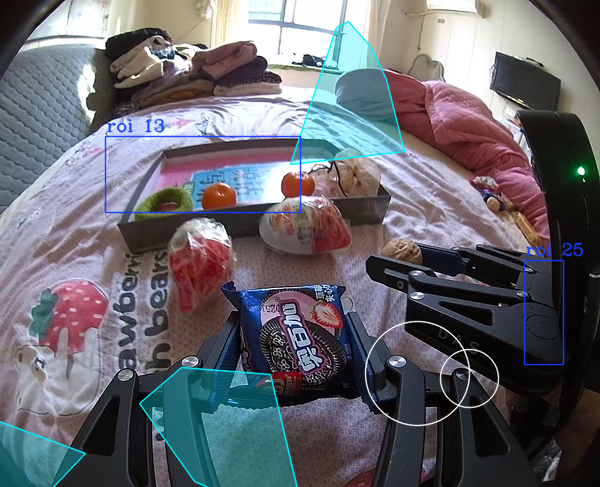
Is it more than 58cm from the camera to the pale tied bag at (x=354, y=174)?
No.
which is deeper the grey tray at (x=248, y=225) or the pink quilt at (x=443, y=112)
The pink quilt.
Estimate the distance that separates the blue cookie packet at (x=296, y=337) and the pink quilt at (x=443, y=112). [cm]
86.2cm.
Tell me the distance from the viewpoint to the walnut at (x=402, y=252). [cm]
15.2cm.
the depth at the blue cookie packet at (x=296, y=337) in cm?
9.9cm.
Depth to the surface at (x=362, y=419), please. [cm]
11.5cm.
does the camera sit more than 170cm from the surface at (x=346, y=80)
No.
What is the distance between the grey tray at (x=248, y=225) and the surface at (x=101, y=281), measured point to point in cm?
16.1cm.
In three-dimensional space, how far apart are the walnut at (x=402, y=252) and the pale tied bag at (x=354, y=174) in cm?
14.8cm.
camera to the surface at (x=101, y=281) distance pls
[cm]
16.3cm.
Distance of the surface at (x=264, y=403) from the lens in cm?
8.5cm.
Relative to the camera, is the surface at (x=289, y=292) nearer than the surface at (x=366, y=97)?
Yes.
